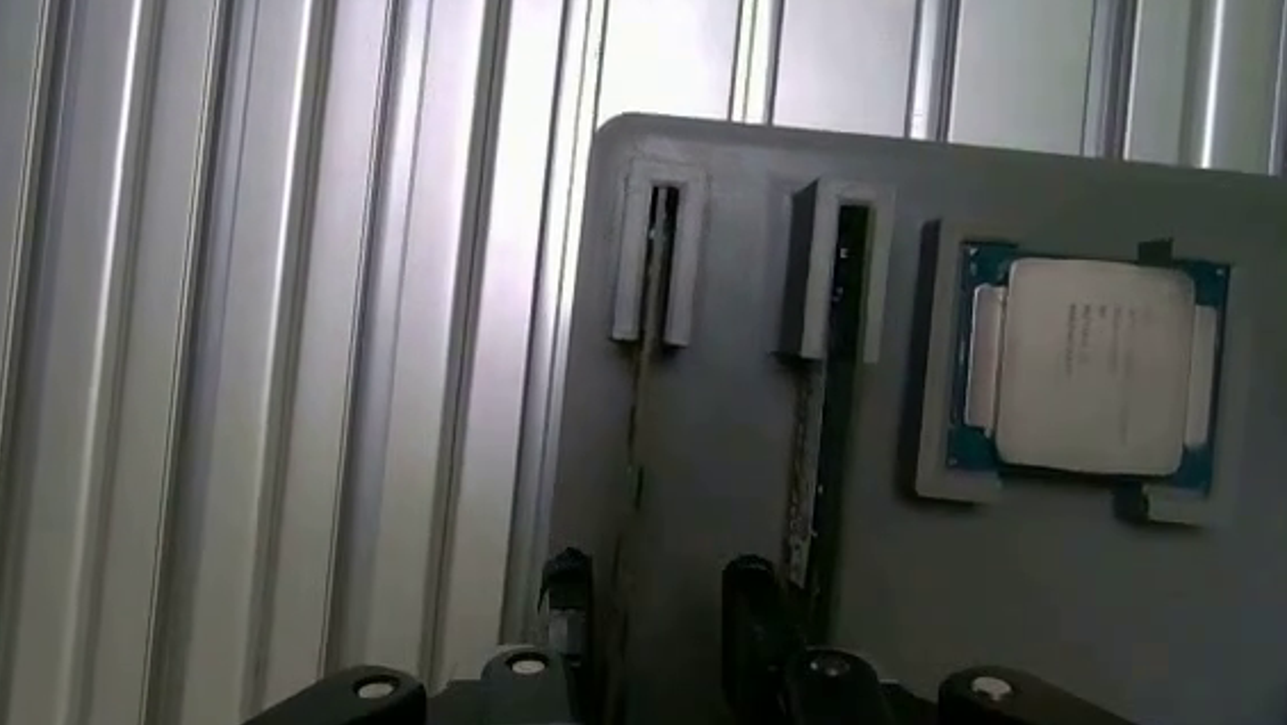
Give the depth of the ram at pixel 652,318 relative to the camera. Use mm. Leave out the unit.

169

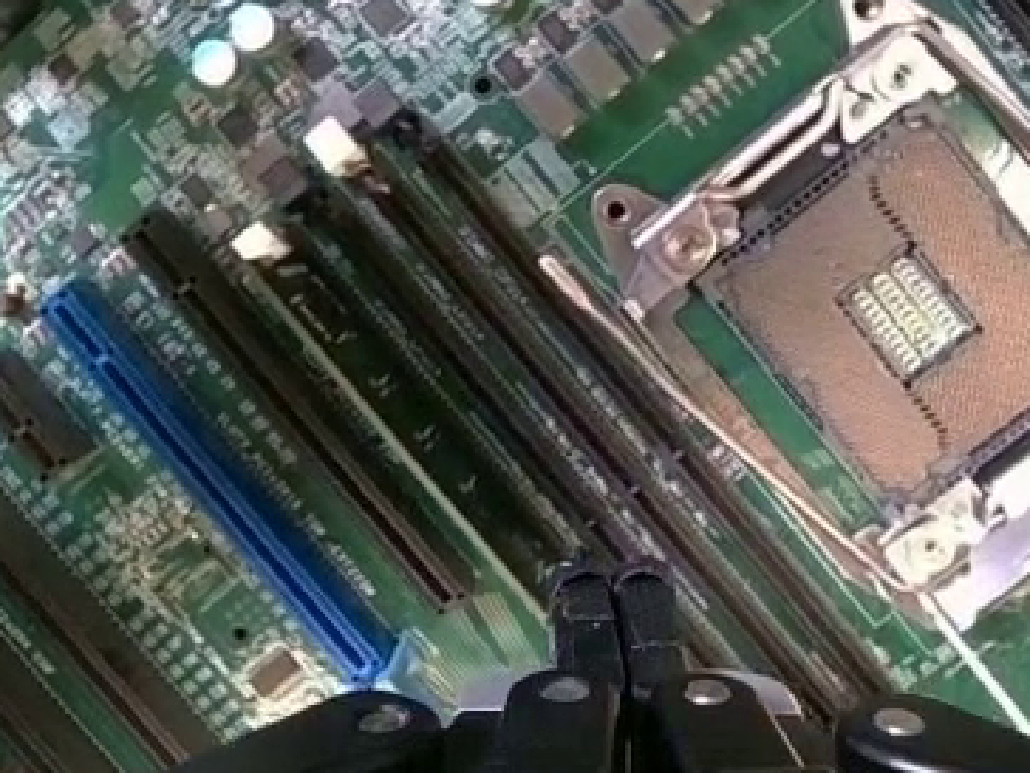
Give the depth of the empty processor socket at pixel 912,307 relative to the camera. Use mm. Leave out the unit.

198

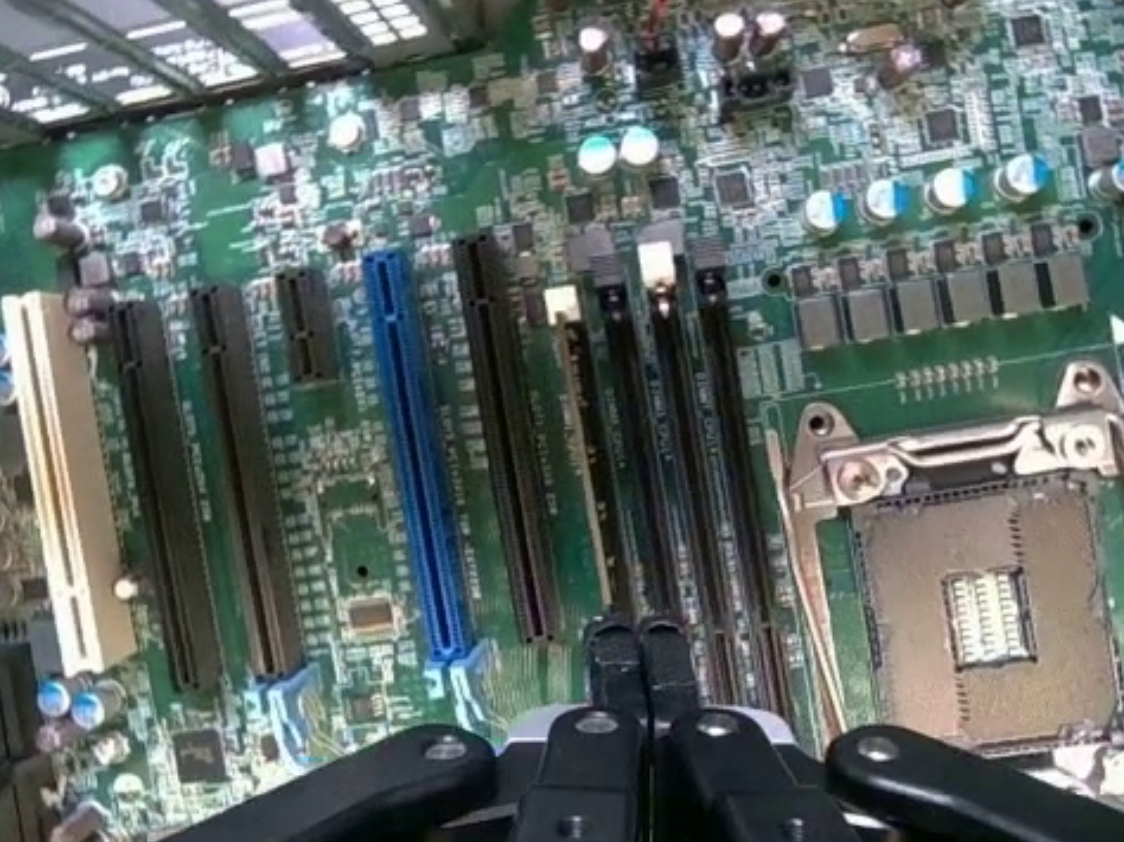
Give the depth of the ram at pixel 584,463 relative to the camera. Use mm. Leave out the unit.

205

